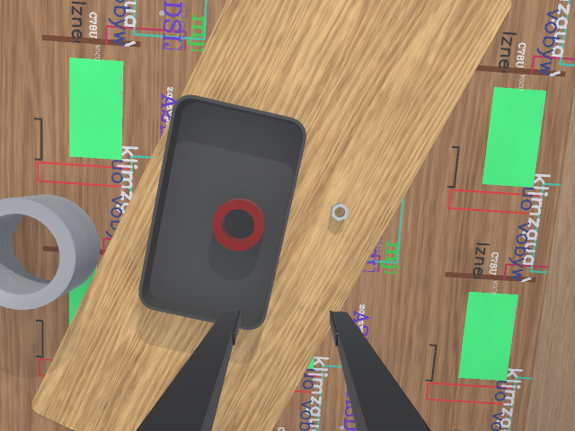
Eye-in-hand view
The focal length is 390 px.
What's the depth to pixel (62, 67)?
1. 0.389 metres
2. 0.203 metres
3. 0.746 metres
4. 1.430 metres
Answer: 1
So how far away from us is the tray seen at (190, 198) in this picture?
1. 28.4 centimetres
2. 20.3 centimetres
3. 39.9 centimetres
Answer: 3
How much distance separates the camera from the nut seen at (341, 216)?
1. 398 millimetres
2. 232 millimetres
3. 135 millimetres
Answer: 1
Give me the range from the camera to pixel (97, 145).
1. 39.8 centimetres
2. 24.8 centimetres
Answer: 1
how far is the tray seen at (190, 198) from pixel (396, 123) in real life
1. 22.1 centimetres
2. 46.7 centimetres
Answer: 1
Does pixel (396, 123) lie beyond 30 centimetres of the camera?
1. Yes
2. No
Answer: 1
